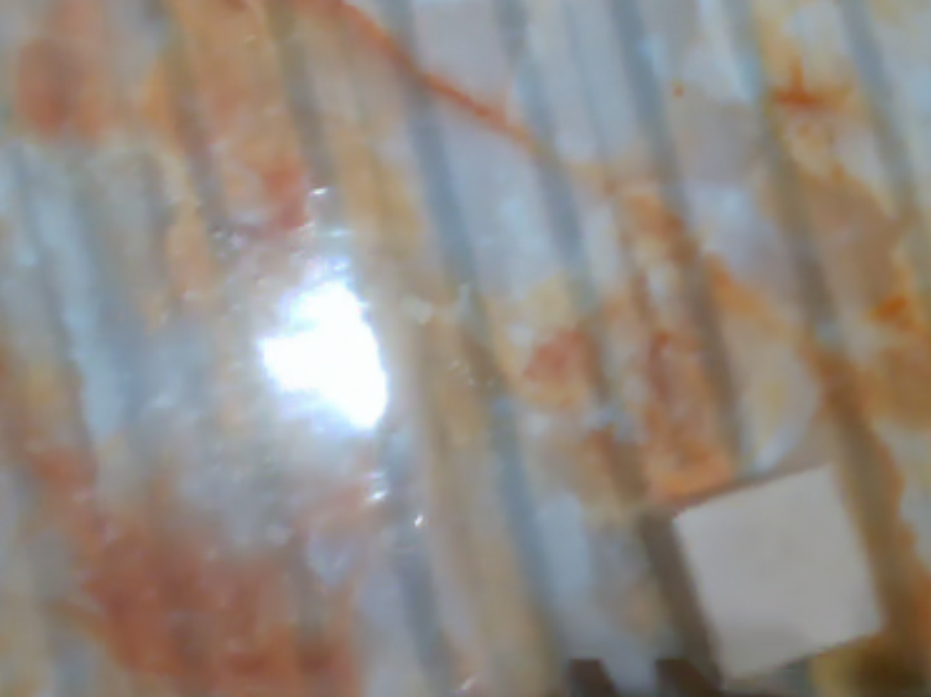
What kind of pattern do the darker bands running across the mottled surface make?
They make a pattern of roughly parallel blue-grey stripes.

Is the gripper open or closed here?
It can't be told for certain, as only two small dark tips, possibly its fingers, show at the bottom edge.

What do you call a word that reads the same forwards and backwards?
A palindrome

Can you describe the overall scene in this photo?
This is a blurry close-up of a shiny surface mottled in orange, rust, white and blue-grey. A pale, flat-looking square object sits toward the lower right, and a bright glare shows left of centre. Two small dark shapes poke in at the bottom edge.

What does the small block at (x=776, y=564) measure across? (Unit: centimeters)
5.8 cm

